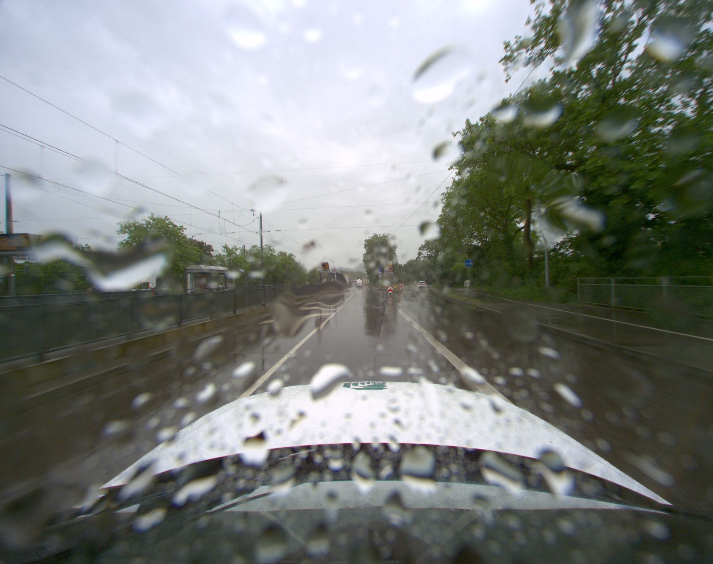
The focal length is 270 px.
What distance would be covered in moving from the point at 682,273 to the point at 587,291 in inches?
128

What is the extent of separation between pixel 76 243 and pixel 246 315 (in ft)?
116

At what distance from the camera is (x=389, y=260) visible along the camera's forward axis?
68660 millimetres

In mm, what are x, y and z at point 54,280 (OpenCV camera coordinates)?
(-31012, -8, 26983)

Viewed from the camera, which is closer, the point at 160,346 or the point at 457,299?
the point at 160,346

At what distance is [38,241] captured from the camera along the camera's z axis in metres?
12.1

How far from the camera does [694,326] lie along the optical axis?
8.48 m

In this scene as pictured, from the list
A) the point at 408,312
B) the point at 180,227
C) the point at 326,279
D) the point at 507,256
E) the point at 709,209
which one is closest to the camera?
the point at 709,209

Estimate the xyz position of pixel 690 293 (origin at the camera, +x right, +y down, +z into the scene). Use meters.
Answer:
(10.49, 0.41, 8.51)

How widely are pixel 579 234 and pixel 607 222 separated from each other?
10.0 feet

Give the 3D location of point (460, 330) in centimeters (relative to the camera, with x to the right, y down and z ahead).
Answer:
(306, 153, 822)

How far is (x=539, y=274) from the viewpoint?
19392 mm

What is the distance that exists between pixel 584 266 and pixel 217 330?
17444 mm

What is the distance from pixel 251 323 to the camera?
31.7 ft

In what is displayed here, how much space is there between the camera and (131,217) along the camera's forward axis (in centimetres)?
3724

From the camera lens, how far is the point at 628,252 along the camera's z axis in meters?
11.9

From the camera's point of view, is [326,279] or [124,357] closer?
[124,357]

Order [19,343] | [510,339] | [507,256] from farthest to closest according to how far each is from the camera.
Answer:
[507,256] > [510,339] > [19,343]

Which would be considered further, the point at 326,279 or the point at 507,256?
the point at 326,279

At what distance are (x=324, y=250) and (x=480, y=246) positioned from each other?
23.0 m

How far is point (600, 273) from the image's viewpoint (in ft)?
42.8

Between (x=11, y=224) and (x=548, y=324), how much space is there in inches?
1581

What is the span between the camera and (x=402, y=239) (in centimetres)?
2895
